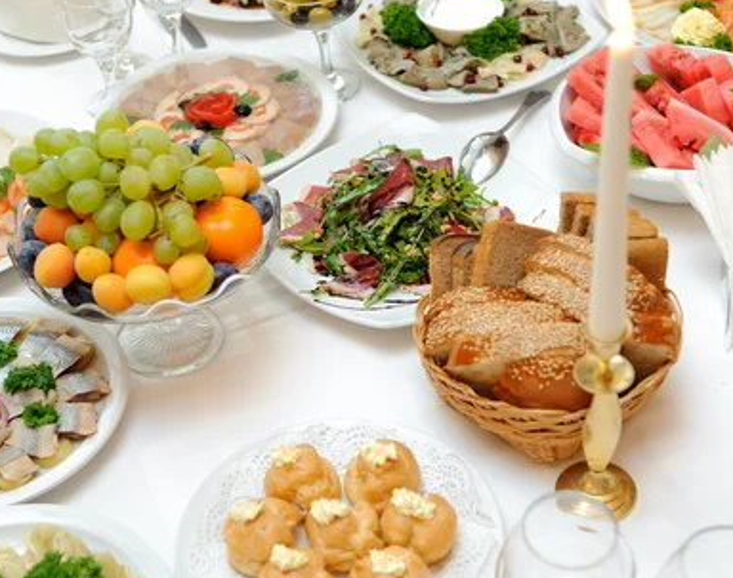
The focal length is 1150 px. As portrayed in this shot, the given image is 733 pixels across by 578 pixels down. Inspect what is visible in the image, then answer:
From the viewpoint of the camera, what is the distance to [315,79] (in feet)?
6.33

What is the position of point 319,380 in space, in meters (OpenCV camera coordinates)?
(-0.06, 0.12, 1.48)

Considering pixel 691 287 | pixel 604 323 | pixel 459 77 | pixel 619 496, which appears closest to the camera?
pixel 604 323

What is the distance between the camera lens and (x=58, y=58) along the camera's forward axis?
6.97ft

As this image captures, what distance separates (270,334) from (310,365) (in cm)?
8

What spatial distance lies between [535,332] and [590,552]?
32cm

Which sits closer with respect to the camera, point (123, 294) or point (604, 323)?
point (604, 323)

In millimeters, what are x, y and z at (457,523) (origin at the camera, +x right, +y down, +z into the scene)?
(97, 251, 1224)

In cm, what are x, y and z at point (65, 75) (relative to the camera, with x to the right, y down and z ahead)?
(-54, -39, 209)

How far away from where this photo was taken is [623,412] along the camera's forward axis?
4.19 feet

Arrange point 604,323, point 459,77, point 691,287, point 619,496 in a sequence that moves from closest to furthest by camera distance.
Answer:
1. point 604,323
2. point 619,496
3. point 691,287
4. point 459,77

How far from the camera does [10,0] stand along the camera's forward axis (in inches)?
81.7

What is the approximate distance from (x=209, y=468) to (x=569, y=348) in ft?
1.49

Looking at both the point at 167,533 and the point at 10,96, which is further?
the point at 10,96

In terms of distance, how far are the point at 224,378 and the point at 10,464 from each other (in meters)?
0.29

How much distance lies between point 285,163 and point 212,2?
1.78 feet

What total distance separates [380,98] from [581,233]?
0.62 meters

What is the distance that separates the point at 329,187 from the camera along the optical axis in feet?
5.51

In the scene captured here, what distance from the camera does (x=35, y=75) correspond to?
2.09 meters

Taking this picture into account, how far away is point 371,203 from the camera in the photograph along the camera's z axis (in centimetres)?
162

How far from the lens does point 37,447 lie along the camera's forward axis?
4.45ft

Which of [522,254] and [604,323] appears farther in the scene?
[522,254]

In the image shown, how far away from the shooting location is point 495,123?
186 centimetres
